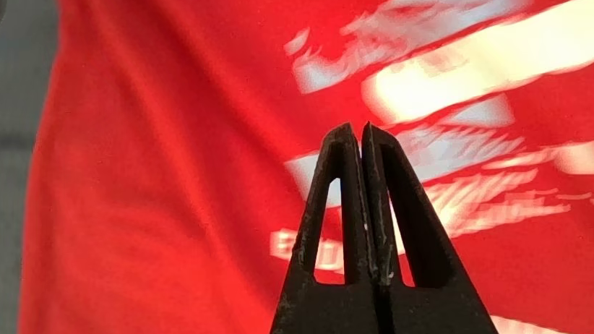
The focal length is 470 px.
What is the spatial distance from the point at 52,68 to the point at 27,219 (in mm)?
106

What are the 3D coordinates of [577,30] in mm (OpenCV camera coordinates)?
(99, -48, 156)

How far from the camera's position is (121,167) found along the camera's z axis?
0.873ft

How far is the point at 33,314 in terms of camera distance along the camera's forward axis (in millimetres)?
330

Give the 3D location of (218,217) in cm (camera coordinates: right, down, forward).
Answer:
(-4.0, 2.5, 23.9)

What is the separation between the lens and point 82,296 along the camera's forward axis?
305mm

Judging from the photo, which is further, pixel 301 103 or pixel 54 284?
pixel 54 284

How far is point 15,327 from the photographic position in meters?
0.341

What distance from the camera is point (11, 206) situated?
1.033 ft

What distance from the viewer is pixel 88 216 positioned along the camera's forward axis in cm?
28.8

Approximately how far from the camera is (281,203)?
0.755 feet

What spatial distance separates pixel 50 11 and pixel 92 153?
0.262ft

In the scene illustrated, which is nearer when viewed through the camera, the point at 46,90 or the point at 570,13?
the point at 570,13

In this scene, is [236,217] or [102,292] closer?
[236,217]

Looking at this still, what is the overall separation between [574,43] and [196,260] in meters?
0.206

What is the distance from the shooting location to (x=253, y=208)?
23.5cm

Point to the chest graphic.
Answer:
(471, 57)

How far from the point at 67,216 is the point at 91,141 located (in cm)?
5.7
